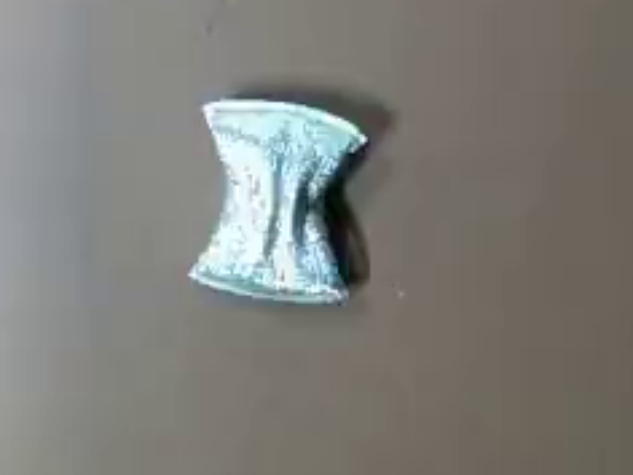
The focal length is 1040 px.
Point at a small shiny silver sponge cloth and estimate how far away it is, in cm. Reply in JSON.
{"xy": [285, 151], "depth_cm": 60.2}
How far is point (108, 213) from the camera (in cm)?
63.4
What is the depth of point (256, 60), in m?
0.61
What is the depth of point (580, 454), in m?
0.65
